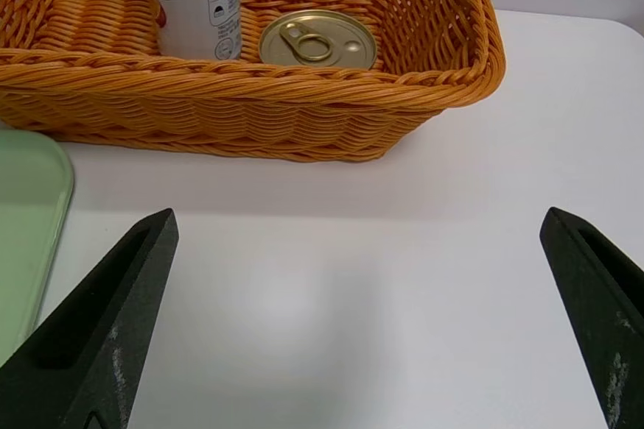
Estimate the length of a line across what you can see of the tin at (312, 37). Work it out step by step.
Physical size ≈ 6.6 cm
Endpoints: (262, 35), (375, 40)
Size in the image = √((375 − 262)² + (40 − 35)²) = 113 px
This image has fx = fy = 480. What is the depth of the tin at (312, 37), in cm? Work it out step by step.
Depth = focal length × physical size / size in the image = 480 × 6.6 / 113 = 28.0 cm
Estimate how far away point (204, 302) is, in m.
0.247
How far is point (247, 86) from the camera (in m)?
0.201
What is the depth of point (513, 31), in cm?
38.9
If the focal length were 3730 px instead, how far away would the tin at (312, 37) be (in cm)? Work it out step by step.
Depth = focal length × physical size / size in the image = 3730 × 6.6 / 113 = 217.9 cm
